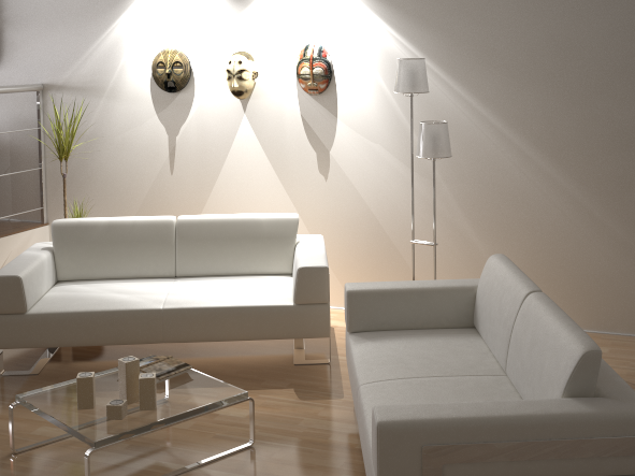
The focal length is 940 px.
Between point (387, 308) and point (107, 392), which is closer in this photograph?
point (107, 392)

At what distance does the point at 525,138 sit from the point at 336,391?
6.41ft

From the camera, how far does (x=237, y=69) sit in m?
6.21

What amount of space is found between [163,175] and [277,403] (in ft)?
8.19

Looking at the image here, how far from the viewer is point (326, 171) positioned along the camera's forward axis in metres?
6.23

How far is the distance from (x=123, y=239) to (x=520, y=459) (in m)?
3.25

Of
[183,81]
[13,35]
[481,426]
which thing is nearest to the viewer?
[481,426]

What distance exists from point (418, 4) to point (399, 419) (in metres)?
3.42

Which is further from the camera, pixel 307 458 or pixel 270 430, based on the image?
pixel 270 430

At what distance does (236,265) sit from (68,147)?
1.59m

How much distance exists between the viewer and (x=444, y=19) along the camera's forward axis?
5.71 m

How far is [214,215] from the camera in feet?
18.7

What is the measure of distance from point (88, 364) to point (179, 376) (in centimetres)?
117

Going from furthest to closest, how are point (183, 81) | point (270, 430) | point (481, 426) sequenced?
point (183, 81) > point (270, 430) > point (481, 426)

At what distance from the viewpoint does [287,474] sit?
4.01 meters

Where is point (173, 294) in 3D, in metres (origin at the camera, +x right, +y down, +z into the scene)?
(-0.78, 0.30, 5.27)

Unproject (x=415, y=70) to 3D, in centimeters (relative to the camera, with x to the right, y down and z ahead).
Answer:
(55, -94, 524)

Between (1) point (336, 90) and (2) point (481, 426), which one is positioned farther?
(1) point (336, 90)

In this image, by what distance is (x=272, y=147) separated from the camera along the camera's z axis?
6350 mm

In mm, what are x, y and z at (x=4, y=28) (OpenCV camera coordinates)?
(-2361, -1579, 7055)

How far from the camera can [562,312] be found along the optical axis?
3.52 meters

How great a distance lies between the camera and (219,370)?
5263 mm

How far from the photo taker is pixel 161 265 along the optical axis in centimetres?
565
